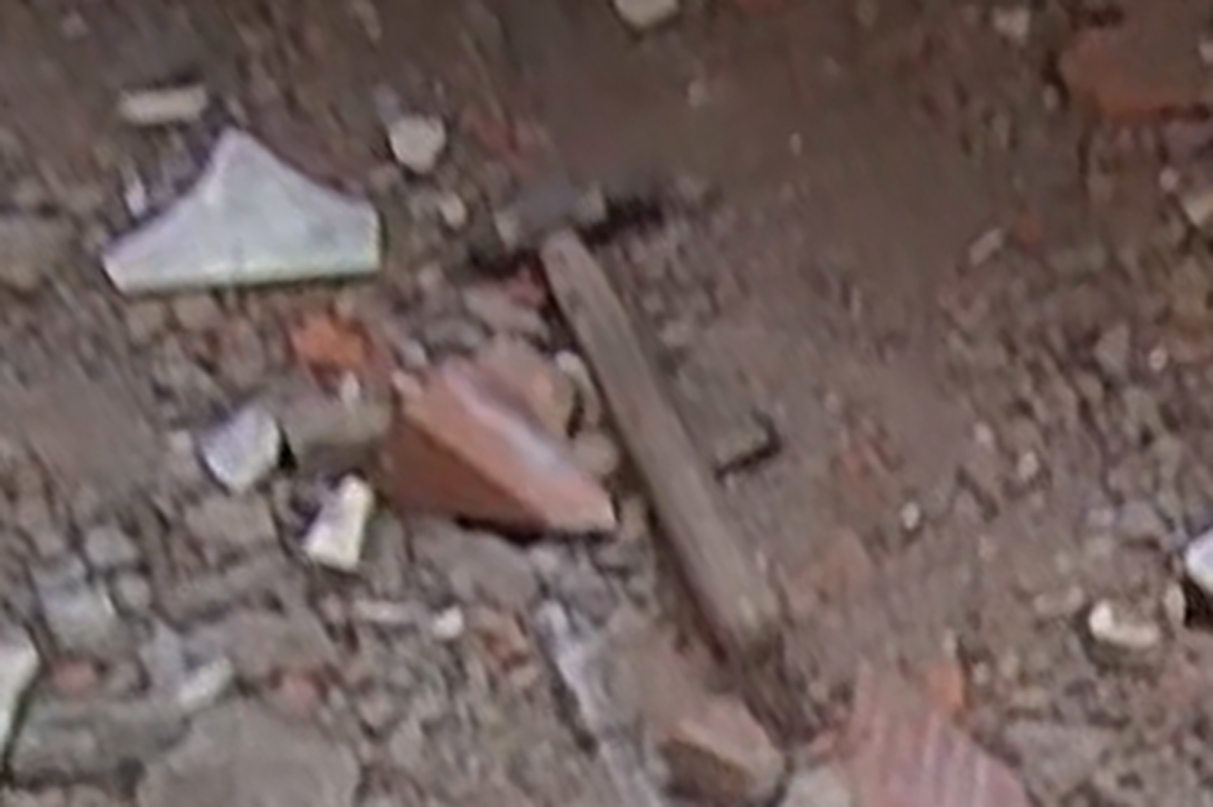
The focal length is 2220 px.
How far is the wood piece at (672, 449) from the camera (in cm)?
113.3
